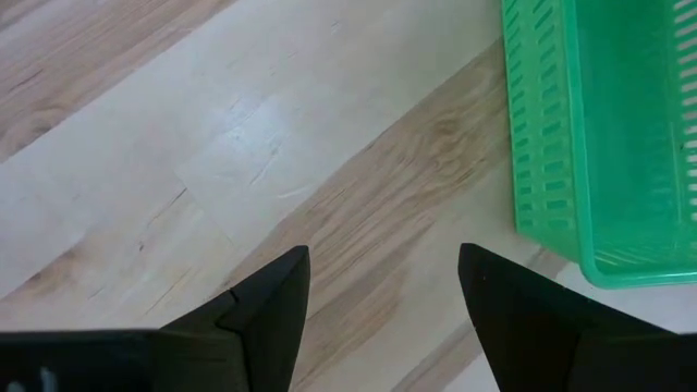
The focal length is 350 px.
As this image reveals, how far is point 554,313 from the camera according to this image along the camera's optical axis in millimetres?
63

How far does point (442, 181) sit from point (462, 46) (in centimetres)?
6.8

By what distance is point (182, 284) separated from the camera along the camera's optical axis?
150mm

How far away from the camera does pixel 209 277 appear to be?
5.95 inches

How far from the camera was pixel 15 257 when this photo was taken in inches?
5.60

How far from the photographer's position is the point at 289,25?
0.16m

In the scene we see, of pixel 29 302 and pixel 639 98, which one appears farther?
pixel 639 98

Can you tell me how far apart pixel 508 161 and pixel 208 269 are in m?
0.15

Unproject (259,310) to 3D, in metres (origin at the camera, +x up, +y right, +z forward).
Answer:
(-0.021, -0.017, 0.066)

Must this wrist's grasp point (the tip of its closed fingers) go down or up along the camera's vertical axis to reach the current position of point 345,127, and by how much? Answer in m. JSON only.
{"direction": "up", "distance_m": 0.052}

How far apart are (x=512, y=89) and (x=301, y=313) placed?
14.1 centimetres

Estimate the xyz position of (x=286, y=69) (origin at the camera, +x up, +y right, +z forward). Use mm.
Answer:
(60, -30, 161)

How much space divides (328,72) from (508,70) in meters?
0.09

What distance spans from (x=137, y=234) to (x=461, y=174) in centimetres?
14.7

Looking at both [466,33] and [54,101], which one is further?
[466,33]

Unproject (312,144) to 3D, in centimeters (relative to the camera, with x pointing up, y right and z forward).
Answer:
(2.5, -1.8, 16.0)

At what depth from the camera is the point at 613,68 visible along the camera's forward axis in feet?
0.59

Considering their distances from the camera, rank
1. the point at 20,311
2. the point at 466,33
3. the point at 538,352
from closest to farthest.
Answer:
the point at 538,352 < the point at 20,311 < the point at 466,33

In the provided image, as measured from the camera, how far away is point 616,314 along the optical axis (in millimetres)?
62

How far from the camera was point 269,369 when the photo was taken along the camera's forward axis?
0.07 meters

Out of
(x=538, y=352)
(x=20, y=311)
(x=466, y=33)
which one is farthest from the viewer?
(x=466, y=33)

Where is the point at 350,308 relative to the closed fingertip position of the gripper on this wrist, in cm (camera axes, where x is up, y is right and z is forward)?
(-3.0, -1.1, 4.8)

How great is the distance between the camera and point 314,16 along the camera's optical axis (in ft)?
0.54

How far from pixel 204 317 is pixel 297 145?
107 millimetres

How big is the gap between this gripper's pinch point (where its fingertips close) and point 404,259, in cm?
5.5

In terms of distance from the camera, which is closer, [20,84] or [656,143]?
[20,84]

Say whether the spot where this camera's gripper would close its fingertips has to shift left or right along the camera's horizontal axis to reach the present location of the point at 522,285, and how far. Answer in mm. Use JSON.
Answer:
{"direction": "right", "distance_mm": 26}
